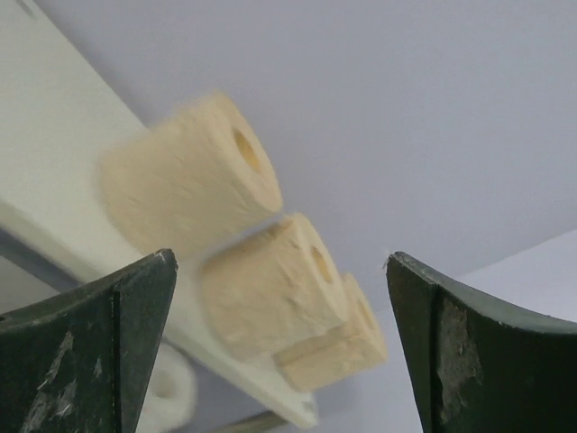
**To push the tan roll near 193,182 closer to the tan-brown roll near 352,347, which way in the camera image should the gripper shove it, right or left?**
Right.

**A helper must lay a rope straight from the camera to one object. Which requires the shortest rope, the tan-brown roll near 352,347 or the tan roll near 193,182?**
The tan roll.

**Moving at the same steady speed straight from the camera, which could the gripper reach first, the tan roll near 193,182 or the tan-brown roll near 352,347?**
The tan roll.

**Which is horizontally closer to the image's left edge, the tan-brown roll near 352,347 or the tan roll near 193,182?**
The tan roll.

